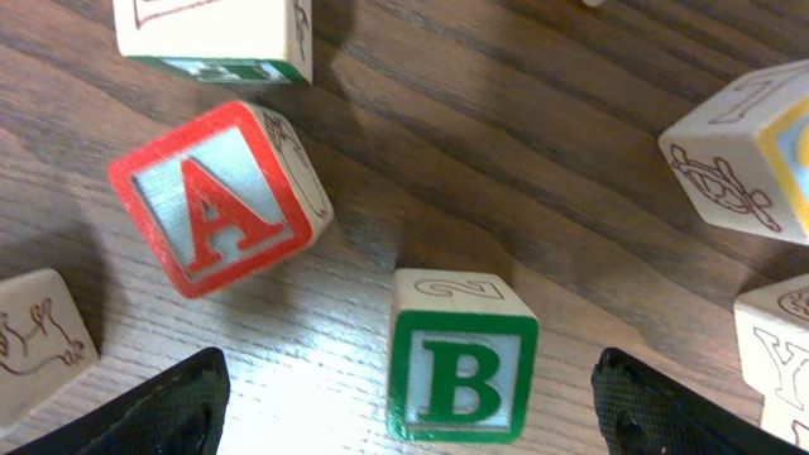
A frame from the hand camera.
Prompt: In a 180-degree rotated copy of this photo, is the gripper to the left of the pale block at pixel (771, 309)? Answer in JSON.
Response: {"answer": "no"}

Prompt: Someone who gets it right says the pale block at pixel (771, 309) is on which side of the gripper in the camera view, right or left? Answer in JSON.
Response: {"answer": "right"}

